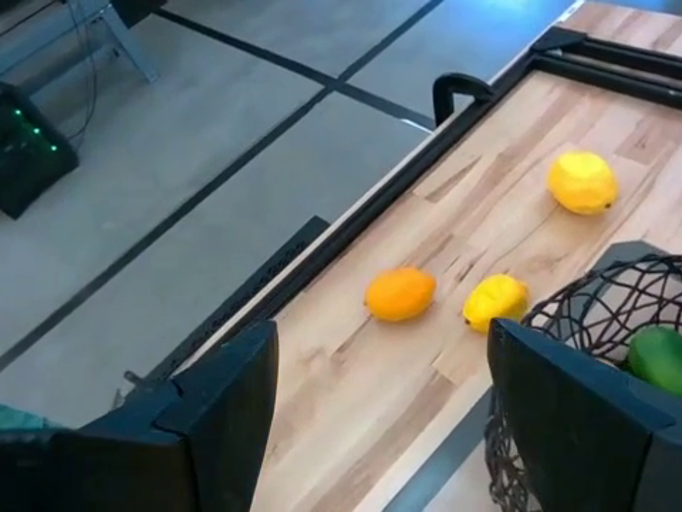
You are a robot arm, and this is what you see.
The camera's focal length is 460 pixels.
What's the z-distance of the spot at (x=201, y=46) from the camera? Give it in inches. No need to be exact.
About 118 in.

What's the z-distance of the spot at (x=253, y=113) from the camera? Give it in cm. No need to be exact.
About 240 cm.

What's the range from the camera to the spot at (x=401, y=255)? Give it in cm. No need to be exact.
About 58 cm.

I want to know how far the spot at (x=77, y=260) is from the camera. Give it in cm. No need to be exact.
About 209 cm.

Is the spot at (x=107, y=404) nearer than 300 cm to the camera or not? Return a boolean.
True

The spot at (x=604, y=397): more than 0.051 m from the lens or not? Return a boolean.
True

